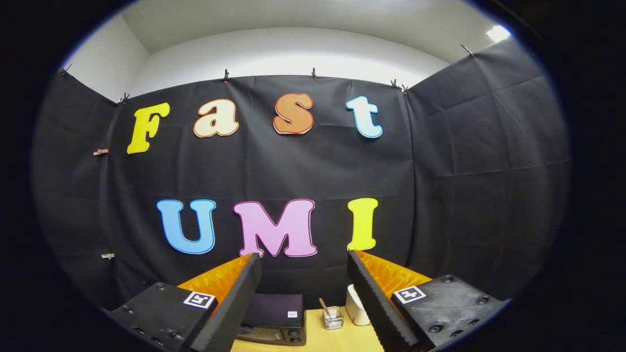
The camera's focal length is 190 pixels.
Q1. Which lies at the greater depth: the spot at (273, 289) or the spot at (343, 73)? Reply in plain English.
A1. It's the spot at (343, 73).

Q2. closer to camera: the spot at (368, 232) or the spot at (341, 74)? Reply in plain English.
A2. The spot at (368, 232) is nearer the lens.

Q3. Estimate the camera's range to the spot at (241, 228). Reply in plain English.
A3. 727 millimeters, roughly.

